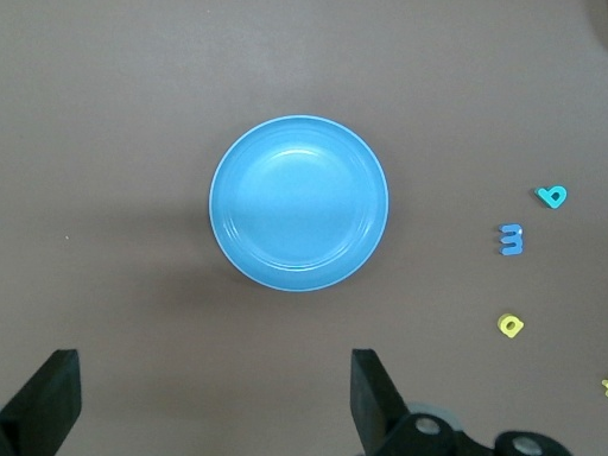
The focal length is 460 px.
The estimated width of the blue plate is 20 cm.
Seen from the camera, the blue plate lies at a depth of 53 cm.
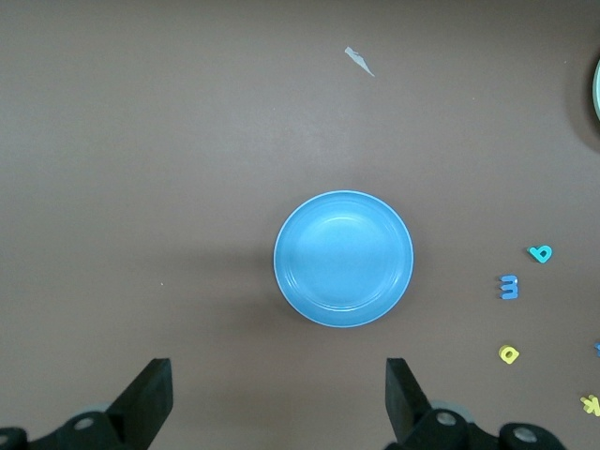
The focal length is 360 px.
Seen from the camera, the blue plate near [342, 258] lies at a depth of 53 cm.
